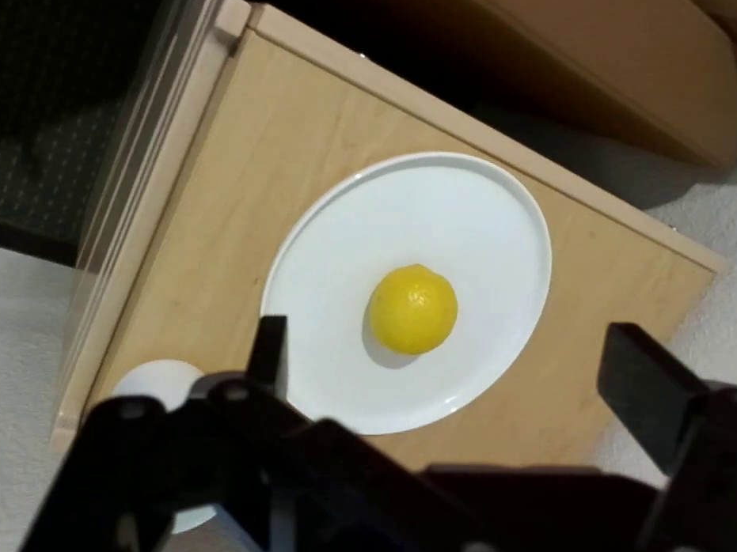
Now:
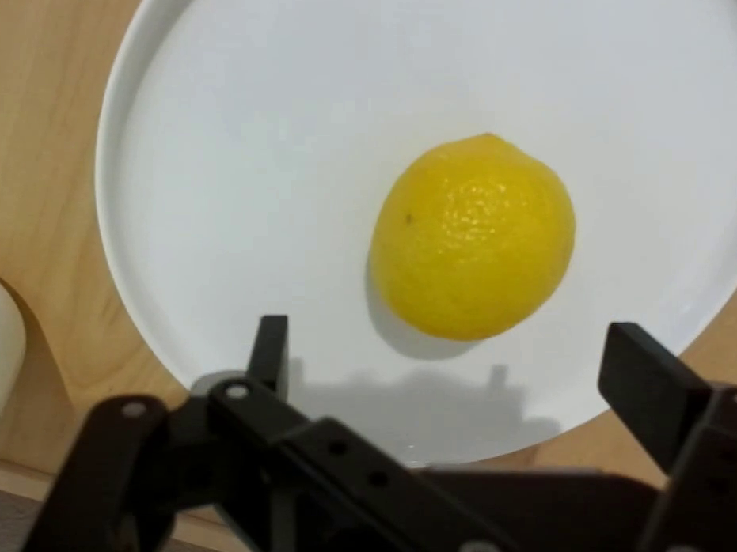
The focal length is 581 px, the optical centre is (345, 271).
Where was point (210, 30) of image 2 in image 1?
[309, 239]
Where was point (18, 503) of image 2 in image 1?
hidden
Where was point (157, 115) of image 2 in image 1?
[286, 277]
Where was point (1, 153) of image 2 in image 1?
[208, 305]
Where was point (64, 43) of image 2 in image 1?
[242, 254]
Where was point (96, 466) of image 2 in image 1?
on the gripper
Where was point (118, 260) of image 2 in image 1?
hidden
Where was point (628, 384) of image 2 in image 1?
on the gripper
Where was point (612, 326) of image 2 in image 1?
on the gripper
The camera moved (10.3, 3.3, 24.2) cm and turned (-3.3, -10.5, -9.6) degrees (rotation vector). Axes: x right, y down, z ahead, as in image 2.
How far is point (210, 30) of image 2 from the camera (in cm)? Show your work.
Match in image 1: (309, 239)
Lens distortion: small
With the camera's turn undone = (309, 239) rotated by (3.3, 10.5, 9.6) degrees = (424, 208)
Parallax in x = 424 - 210 = 214 px
Pixels from centre = 424 - 345 = 79 px
Depth = (focal length * move right - pixels from centre * move ahead) / parallax = (581 * 10.3 - 79 * 24.2) / 214 = (5984.3 - 1911.8) / 214 = 4072.5 / 214 = 19.0 cm
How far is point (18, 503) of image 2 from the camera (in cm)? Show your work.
Match in image 1: hidden, so can't triangulate
Estimated depth: about 30.9 cm
